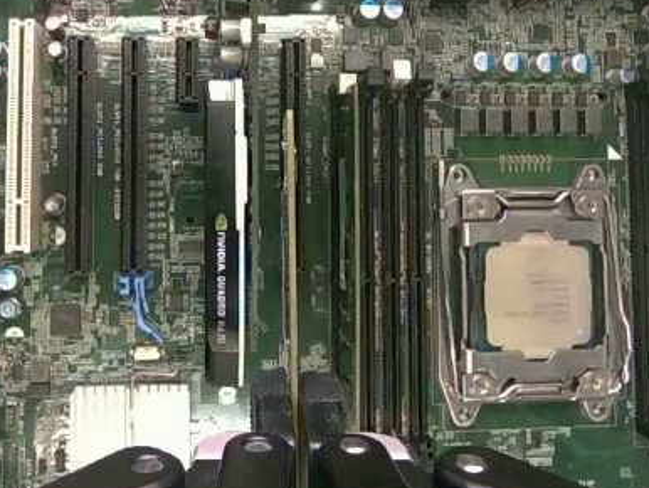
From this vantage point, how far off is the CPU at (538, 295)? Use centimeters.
25.9
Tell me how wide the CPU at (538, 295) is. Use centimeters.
4.4
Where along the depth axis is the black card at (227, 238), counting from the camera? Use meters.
0.190
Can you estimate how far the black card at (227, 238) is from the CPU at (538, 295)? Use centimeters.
14.1
